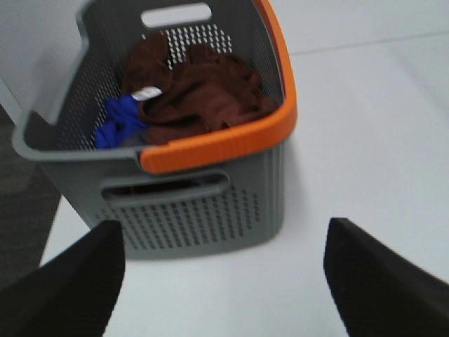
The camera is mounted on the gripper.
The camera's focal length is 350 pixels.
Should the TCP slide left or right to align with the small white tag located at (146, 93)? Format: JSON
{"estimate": "left"}
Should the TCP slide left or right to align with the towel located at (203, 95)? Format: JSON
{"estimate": "left"}
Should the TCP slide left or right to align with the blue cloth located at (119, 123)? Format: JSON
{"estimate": "left"}
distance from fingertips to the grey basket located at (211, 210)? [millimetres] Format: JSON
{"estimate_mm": 241}
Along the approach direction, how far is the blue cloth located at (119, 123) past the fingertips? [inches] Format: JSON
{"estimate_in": 14.9}
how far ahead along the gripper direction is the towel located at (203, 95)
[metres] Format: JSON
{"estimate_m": 0.387}
